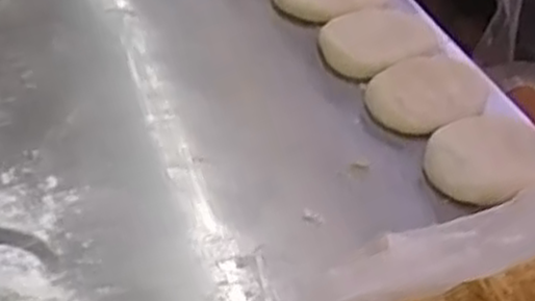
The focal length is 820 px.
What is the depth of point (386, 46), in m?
0.698
